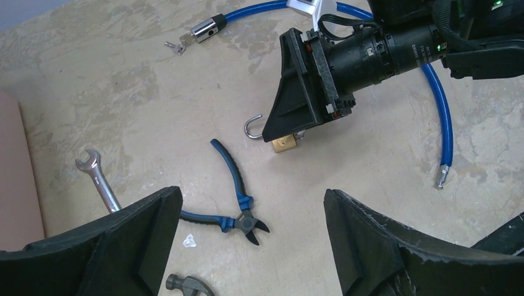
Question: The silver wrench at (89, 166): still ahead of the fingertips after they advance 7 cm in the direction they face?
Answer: yes

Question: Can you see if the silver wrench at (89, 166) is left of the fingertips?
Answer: yes

